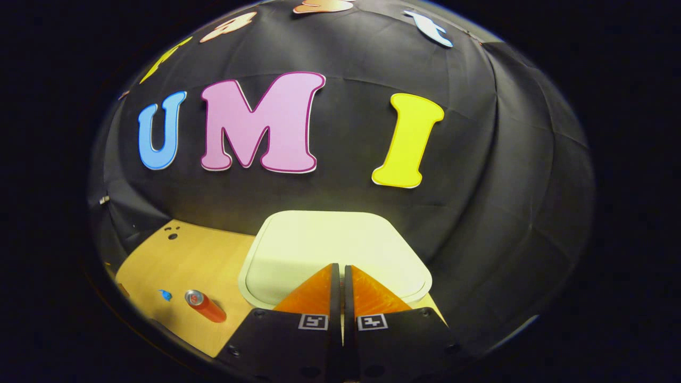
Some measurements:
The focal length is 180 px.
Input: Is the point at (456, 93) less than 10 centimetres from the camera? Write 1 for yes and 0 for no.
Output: 0
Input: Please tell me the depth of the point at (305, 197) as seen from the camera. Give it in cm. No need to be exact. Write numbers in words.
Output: forty-eight centimetres
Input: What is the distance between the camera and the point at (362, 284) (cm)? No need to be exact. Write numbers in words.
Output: eleven centimetres
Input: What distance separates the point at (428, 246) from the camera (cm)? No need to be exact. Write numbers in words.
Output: sixty centimetres
